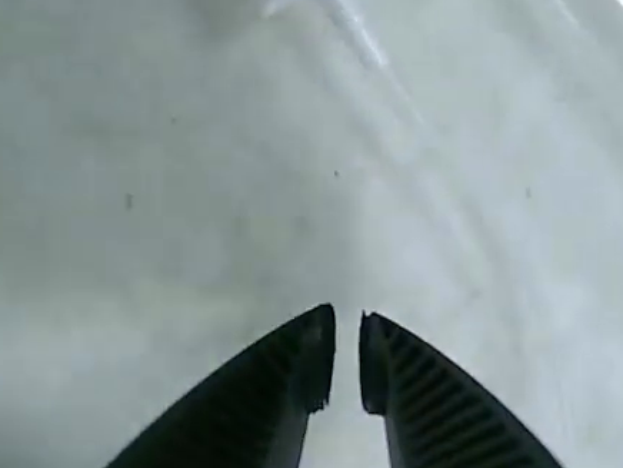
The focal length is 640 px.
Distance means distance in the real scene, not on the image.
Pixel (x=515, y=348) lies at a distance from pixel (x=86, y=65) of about 11.3 centimeters.
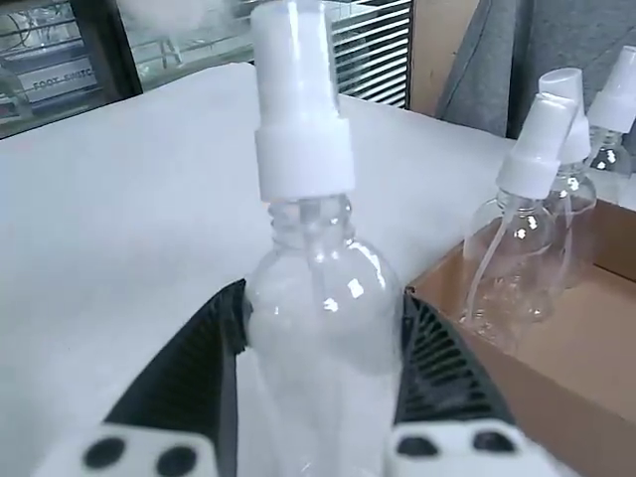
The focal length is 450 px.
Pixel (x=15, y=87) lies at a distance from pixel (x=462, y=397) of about 73.0 centimeters.
